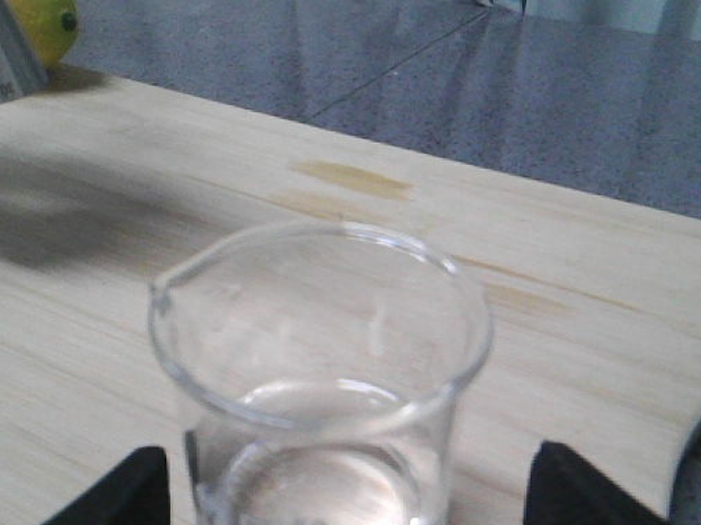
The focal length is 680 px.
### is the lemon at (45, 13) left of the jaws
Yep.

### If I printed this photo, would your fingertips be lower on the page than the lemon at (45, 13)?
Yep.

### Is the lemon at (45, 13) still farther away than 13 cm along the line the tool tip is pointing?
Yep.

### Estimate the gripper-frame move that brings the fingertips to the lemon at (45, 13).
Left by 14.1 cm, up by 8.7 cm, forward by 24.3 cm.

